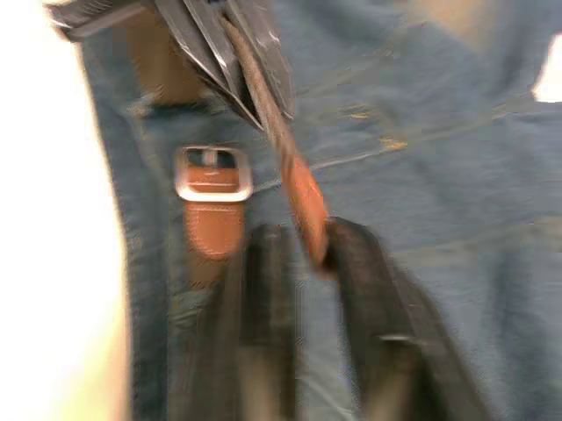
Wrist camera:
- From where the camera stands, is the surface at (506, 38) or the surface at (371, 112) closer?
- It's the surface at (371, 112).
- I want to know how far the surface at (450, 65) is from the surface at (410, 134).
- I get 89 mm.
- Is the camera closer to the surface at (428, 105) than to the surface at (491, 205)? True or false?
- false
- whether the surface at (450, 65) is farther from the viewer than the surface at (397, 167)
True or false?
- true
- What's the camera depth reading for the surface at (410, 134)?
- The surface at (410, 134) sits about 258 mm away.
